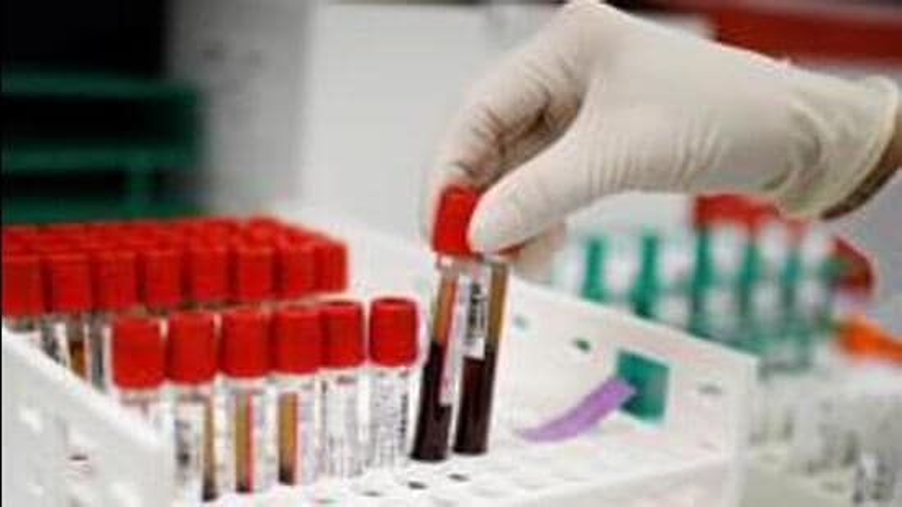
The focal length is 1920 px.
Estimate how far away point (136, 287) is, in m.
0.746
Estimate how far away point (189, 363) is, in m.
0.658
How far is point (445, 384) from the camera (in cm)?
70.2
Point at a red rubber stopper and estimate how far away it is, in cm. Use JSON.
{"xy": [138, 353], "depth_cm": 64.9}
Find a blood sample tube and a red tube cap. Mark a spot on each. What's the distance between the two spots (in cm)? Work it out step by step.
Blood sample tube: pixel (445, 322), depth ≈ 69.9 cm
Red tube cap: pixel (392, 330), depth ≈ 68.9 cm
Offset in the image plane ≈ 1.9 cm
Depth offset = 69.9 - 68.9 = 1.0 cm
Total distance = sqrt(offset in the image plane^2 + depth offset^2) = sqrt(1.9^2 + 1.0^2) = 2.1 cm
